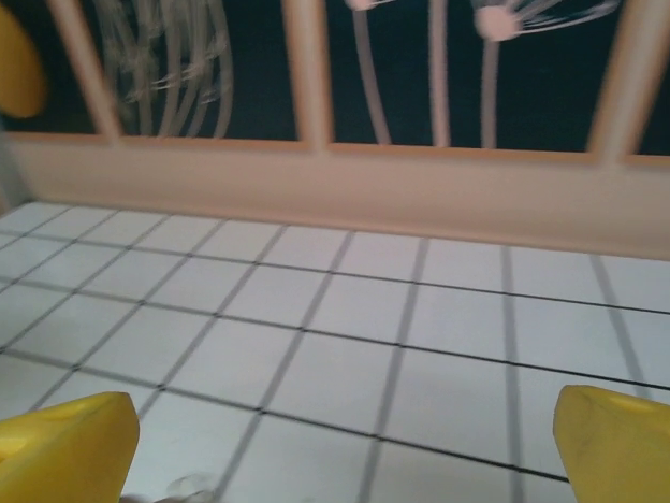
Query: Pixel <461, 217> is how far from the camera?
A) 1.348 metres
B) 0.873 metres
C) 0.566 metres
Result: C)
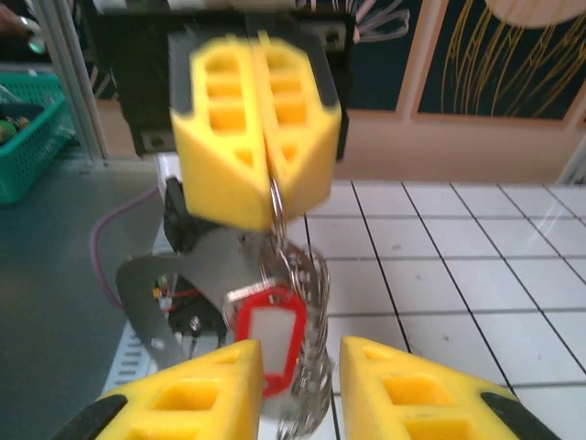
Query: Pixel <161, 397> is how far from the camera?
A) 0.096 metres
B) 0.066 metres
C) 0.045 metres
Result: B)
